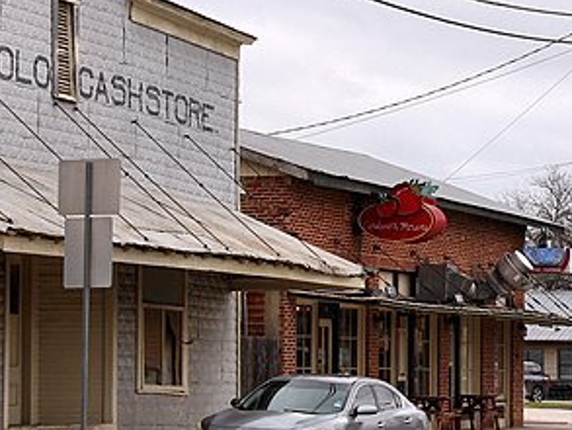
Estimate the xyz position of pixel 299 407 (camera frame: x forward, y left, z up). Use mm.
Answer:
(21549, -167, -2329)

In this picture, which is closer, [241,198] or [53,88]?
[53,88]

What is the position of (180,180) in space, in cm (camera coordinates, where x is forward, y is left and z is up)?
(2802, 165, 54)

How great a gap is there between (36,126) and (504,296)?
53.6 feet

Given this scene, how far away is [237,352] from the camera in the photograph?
29479 mm

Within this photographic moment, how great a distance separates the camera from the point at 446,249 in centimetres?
3675

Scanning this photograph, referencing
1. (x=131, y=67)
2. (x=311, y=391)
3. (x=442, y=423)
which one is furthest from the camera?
(x=442, y=423)

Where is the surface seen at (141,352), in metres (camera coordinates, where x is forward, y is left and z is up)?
(26.61, 2.15, -2.05)

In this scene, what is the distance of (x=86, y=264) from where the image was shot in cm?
1786

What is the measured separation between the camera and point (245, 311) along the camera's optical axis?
30.6 metres

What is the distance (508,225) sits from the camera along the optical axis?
40151mm

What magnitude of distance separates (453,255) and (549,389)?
40.9 m

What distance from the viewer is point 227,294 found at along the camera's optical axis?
95.8 ft

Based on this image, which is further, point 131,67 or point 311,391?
point 131,67

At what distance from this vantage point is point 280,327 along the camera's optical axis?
30.8m

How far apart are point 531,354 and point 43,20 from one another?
5667cm

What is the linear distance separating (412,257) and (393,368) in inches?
87.8

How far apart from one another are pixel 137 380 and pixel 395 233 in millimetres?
7674

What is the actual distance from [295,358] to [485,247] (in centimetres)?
888

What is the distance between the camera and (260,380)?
30103mm

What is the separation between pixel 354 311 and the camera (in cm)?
3344

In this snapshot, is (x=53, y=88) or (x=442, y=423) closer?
(x=53, y=88)

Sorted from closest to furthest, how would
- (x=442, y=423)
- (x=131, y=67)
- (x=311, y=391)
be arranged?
(x=311, y=391), (x=131, y=67), (x=442, y=423)
